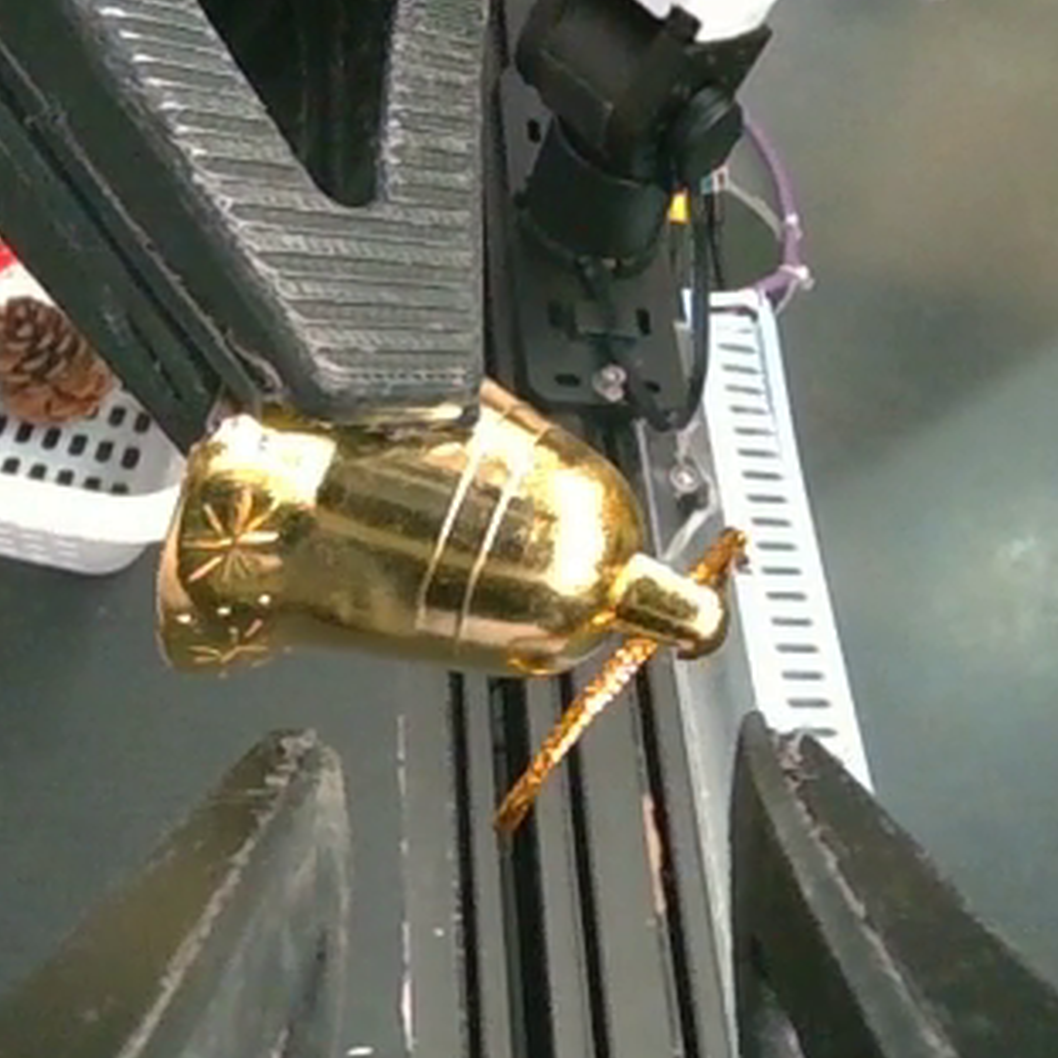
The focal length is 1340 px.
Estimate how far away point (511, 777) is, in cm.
45.7
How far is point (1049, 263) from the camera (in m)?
0.695
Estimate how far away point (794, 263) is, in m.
0.634
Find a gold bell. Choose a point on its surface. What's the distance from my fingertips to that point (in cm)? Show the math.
Where the fingertips would meet: at (549, 805), depth: about 9.6 cm
Gold bell: at (416, 542), depth: about 8.9 cm
Forward = object depth - fingertip depth = 8.9 - 9.6 = -0.7 cm
Right of the fingertips: about -0.9 cm
Down from the fingertips: about -2.0 cm
Distance = sqrt(forward^2 + right^2 + down^2) = sqrt((-0.7)^2 + (-0.9)^2 + (-2.0)^2) = 2.3 cm
